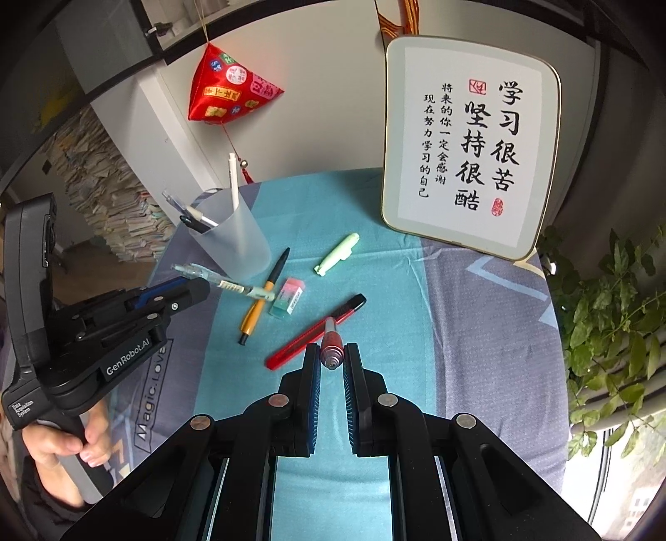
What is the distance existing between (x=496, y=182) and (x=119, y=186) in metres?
1.23

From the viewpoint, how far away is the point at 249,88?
37.9cm

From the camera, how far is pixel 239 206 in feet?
0.81

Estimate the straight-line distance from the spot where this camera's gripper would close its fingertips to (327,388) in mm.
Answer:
116

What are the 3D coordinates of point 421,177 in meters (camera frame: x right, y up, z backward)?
(0.101, 0.119, -0.255)

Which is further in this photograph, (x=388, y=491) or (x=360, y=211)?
(x=360, y=211)

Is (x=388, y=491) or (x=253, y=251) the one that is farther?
(x=253, y=251)

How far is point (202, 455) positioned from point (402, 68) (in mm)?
329

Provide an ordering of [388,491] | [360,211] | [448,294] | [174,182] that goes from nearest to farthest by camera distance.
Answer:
1. [388,491]
2. [448,294]
3. [360,211]
4. [174,182]

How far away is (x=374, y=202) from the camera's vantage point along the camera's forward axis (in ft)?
1.12

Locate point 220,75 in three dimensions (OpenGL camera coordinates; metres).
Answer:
(-0.209, 0.395, -0.333)

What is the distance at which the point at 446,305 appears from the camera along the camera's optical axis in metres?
0.24

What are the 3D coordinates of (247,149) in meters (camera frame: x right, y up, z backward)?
(-0.222, 0.358, -0.587)

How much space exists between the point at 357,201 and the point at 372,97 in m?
0.30

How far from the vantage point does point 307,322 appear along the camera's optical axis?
0.27 metres

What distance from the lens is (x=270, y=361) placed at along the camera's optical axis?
0.819ft

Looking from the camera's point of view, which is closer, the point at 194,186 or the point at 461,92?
the point at 461,92

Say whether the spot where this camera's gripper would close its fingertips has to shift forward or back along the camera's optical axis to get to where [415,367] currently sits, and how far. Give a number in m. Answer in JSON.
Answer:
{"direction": "forward", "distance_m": 0.091}

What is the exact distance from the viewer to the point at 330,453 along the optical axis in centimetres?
19.2

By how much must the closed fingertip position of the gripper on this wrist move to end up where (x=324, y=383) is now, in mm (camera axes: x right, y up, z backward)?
(-7, -58, -101)

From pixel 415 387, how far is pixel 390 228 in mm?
190

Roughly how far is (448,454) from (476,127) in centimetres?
27.5

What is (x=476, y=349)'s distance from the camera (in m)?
0.21

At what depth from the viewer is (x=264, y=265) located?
1.041 feet

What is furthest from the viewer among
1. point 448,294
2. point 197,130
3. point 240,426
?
point 197,130

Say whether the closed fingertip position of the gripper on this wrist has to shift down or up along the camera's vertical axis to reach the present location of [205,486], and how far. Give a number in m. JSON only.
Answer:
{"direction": "down", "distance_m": 0.018}

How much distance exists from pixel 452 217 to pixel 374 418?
0.831ft
